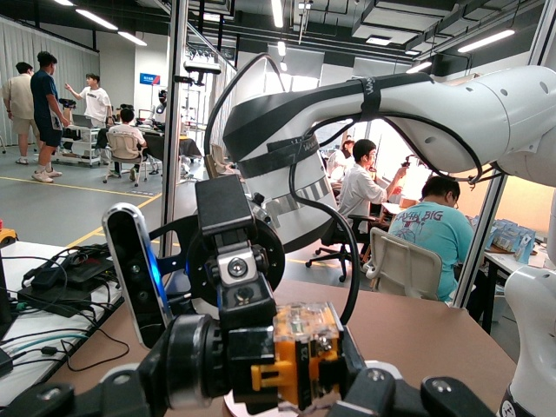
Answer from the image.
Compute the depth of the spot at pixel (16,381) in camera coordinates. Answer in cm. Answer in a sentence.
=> The spot at pixel (16,381) appears at a camera distance of 70.4 centimeters.
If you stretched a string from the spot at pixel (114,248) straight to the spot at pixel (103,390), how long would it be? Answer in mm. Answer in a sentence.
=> The vector from the spot at pixel (114,248) to the spot at pixel (103,390) has a length of 157 millimeters.
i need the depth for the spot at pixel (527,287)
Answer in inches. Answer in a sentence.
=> The depth of the spot at pixel (527,287) is 25.6 inches.
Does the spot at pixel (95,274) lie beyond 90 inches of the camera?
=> Nope
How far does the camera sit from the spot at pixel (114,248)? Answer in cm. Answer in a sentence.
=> The spot at pixel (114,248) has a depth from the camera of 24.3 centimeters.
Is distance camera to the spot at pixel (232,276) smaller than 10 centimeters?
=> Nope
